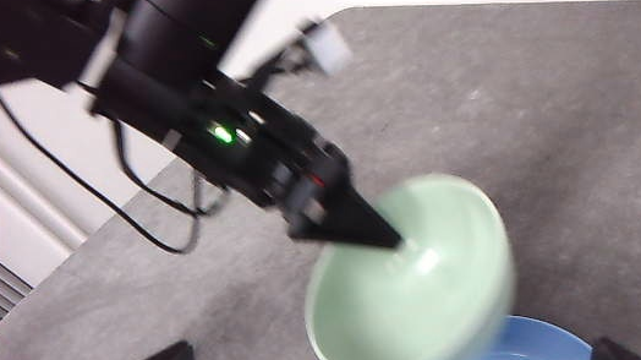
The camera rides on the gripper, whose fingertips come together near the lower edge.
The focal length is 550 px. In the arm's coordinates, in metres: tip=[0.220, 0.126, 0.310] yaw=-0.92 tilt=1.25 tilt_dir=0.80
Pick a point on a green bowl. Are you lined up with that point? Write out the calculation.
Green bowl: at (400, 315)
Where the gripper would land if lowered vertically: below the picture
Gap right in the picture: about -0.073 m
Gap up in the picture: about 0.176 m
Picture right, in the arm's axes = (cos(yaw), sin(yaw)) = (cos(-0.92), sin(-0.92)) = (0.606, -0.796)
Picture up, in the arm's axes = (-sin(yaw), cos(yaw)) = (0.796, 0.606)
Move = gap right * picture right + gap up * picture up = -0.073 * (0.606, -0.796) + 0.176 * (0.796, 0.606) = (0.096, 0.165) m
Target = tip + move = (0.220, 0.126) + (0.096, 0.165) = (0.316, 0.291) m
Distance to move = sqrt(0.096^2 + 0.165^2) = 0.191 m
Lined up (within 0.02 m)? 0.191 >= 0.02, so no
